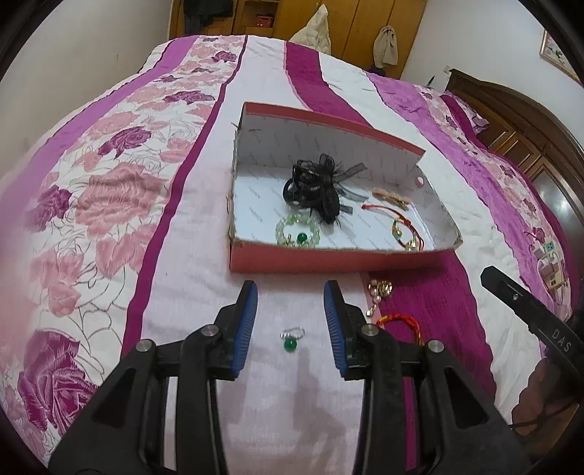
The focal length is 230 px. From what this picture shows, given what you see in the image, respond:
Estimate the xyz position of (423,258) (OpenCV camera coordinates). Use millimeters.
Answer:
(143, 27, 206)

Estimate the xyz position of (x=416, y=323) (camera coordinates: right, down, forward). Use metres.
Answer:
(0.126, 0.089, 0.181)

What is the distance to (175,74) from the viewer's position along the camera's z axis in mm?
546

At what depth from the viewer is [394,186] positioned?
1.119 ft

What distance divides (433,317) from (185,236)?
27.1 cm

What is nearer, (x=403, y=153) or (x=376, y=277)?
(x=376, y=277)

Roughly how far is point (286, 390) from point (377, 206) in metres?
0.243

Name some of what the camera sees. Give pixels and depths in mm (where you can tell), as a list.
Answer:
- green ring (291, 340)
- black bow hair tie (318, 186)
- quilt (197, 263): 181 mm
- box (292, 261): 177 mm
- tan clip (392, 196): 301 mm

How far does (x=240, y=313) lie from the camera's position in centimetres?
9.0

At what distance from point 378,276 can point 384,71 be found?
2.811 m

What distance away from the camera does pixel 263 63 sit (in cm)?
75.3

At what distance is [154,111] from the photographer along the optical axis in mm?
332

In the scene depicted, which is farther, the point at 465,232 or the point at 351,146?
the point at 465,232

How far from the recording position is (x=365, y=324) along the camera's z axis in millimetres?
79

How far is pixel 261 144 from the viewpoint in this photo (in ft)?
0.862

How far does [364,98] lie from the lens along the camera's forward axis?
2.573 ft

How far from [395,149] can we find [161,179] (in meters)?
0.311

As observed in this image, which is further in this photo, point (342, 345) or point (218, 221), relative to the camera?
point (218, 221)
